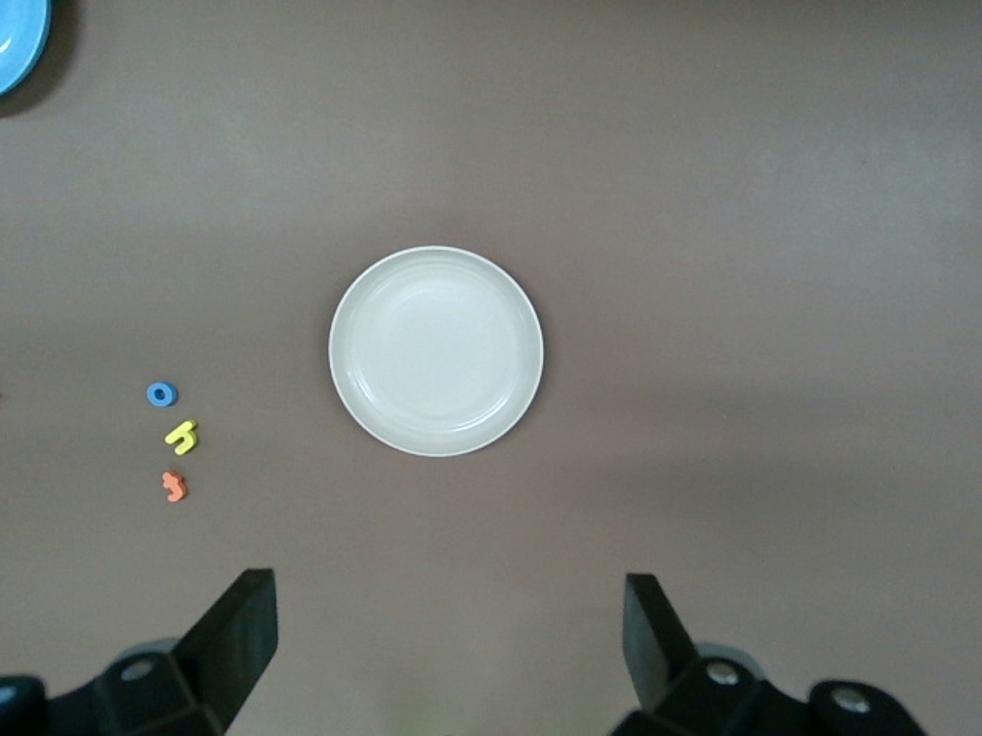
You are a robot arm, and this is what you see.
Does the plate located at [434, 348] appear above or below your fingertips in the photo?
In the photo, the plate located at [434, 348] is above the fingertips.
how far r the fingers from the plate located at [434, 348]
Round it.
42 centimeters in a straight line.
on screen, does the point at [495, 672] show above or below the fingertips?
The point at [495, 672] appears below the fingertips in the photo.
